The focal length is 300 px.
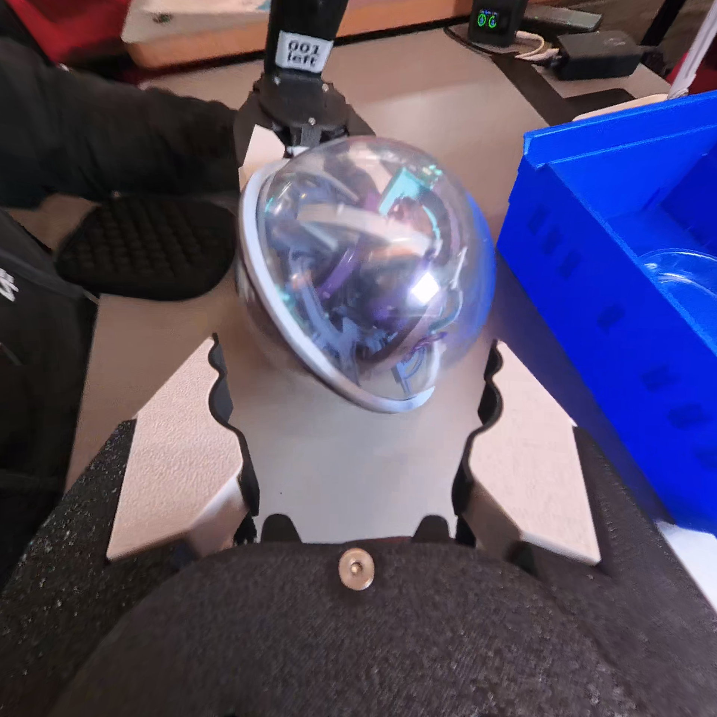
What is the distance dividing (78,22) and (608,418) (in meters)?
1.229

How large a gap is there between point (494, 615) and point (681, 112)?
1.252ft

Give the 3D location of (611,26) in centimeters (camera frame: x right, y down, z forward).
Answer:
(170.0, -222.9, 201.8)

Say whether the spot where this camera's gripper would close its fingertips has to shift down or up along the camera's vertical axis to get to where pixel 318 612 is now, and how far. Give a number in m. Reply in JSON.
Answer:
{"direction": "down", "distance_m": 0.052}

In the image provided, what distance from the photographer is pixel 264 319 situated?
0.138 m

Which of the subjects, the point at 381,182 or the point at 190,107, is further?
the point at 190,107

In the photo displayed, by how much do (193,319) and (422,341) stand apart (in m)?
0.242

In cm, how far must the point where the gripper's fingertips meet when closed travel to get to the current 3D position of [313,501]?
13.7

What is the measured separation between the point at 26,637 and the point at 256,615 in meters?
0.035

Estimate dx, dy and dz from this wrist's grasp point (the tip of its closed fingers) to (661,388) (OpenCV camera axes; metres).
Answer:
(0.180, 0.032, 0.025)

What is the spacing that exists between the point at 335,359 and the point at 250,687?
10.9 centimetres

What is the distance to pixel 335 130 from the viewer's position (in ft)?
0.802

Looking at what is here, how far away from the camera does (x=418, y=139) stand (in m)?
0.395

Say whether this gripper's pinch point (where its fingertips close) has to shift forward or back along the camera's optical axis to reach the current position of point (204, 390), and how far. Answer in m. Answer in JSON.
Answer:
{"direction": "back", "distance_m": 0.059}

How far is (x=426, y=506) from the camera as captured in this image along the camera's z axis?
212mm

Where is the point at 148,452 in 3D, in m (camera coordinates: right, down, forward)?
(-0.051, 0.023, 0.074)

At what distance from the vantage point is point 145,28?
484 millimetres

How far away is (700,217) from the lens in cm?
28.9

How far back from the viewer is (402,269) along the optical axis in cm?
13.4

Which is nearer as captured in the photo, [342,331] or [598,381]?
[342,331]

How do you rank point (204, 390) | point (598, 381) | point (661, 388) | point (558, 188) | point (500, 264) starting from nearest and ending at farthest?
point (204, 390)
point (661, 388)
point (558, 188)
point (598, 381)
point (500, 264)

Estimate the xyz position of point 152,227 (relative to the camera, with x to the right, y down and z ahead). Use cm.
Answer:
(-22.0, -13.9, 32.0)

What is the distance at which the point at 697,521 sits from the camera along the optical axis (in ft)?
0.599

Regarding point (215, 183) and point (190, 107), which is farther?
point (215, 183)

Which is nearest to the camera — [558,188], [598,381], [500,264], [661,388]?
[661,388]

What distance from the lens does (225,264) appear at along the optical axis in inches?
12.15

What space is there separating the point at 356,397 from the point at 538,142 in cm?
24.3
